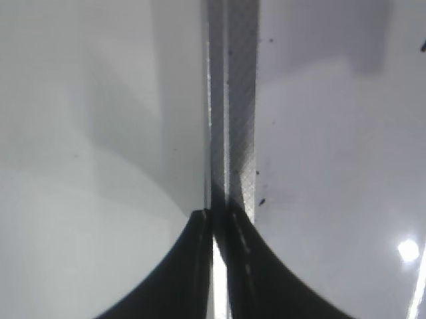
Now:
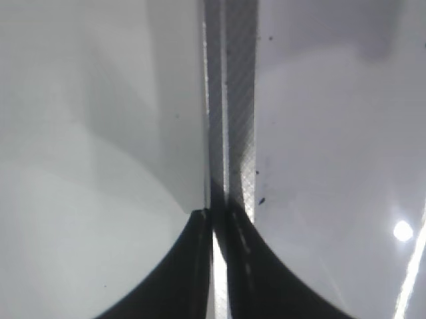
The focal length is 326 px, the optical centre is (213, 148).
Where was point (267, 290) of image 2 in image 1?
on the gripper
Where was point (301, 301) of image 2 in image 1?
on the gripper
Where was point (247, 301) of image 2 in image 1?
on the gripper
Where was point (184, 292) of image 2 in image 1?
on the gripper
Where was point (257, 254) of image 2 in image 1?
on the gripper
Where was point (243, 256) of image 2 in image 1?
on the gripper
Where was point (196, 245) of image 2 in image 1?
on the gripper
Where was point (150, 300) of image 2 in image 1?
on the gripper
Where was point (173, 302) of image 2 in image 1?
on the gripper
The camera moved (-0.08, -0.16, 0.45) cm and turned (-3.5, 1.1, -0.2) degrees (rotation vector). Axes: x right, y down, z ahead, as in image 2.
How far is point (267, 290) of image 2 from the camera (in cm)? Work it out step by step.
Same point in image 1: it moves with the camera, so can't triangulate
Depth: about 7.1 cm
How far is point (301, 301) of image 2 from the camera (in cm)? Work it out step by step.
Same point in image 1: it moves with the camera, so can't triangulate
Depth: about 6.7 cm
